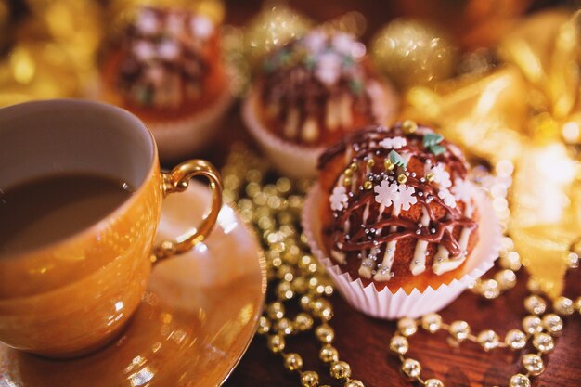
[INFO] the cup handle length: 3.5 cm
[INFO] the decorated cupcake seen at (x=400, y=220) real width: 7.3 cm
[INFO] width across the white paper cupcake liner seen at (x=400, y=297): 6.6 cm
